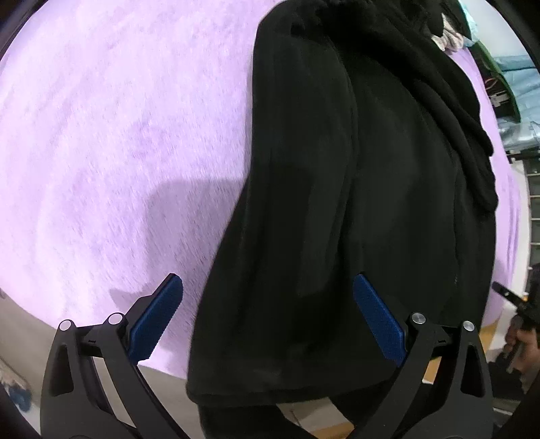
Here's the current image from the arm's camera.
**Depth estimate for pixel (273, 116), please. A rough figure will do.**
12 cm

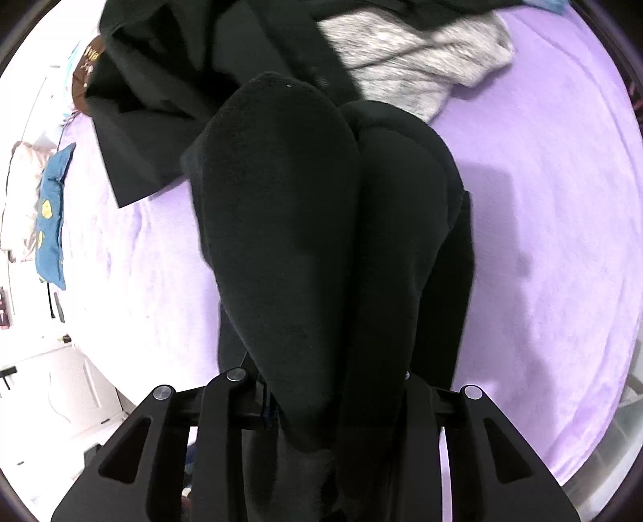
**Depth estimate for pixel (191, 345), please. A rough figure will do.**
35 cm

